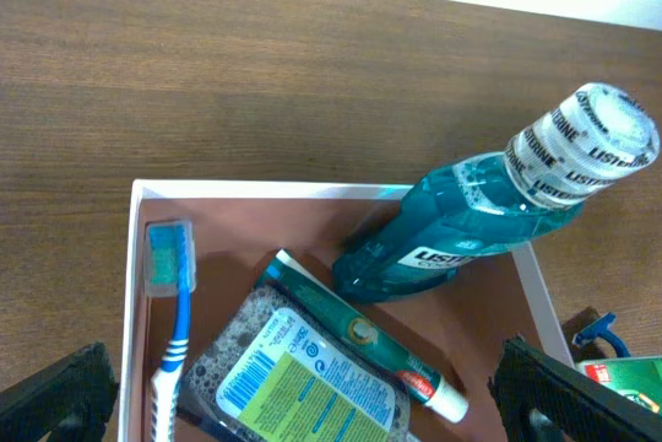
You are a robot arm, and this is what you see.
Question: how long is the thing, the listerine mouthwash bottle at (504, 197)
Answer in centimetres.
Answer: 17.8 centimetres

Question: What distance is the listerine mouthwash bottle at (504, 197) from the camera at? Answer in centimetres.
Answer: 14.9 centimetres

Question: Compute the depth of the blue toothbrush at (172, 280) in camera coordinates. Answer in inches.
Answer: 6.5 inches

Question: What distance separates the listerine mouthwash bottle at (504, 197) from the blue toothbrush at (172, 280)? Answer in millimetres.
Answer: 135 millimetres

